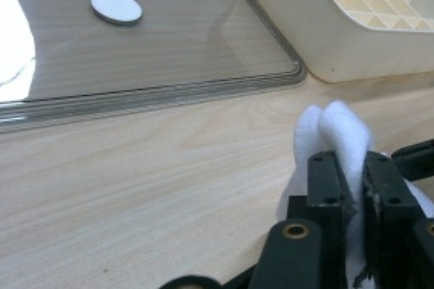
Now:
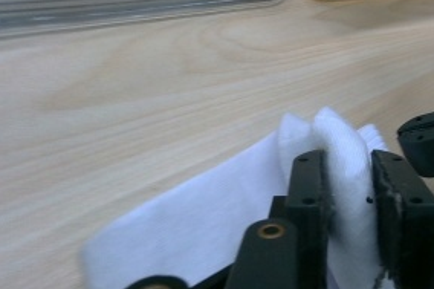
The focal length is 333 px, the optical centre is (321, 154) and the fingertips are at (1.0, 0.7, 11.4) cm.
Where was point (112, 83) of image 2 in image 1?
[212, 134]
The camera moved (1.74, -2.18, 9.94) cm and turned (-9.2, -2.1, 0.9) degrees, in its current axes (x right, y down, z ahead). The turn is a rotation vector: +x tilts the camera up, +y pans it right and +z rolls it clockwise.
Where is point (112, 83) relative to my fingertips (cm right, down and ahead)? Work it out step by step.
Match in image 1: (212, 134)
Lens distortion: small
With the camera's turn undone = (212, 134) rotated by (9.2, 2.1, -0.9) degrees = (222, 82)
Shift in x = 222 - 112 = 110 px
Pixels from centre = 222 - 321 = -99 px
Depth = (focal length * move right - pixels from centre * move ahead) / shift = (333 * 1.74 - (-99) * 9.94) / 110 = (579.42 - (-984.06)) / 110 = 1563.48 / 110 = 14.2 cm
Right of the camera = (x - centre x) * depth / focal length = (112 - 321) * 14.2 / 333 = -8.9 cm
Down from the camera = (y - centre y) * depth / focal length = (83 - 154) * 14.2 / 333 = -3.0 cm
From the fingertips = (right, down, depth) - fingertips = (-8.9, -3.0, 14.2) - (1.0, 0.7, 11.4) = (-9.9, -3.7, 2.8) cm
Between the fingers? no
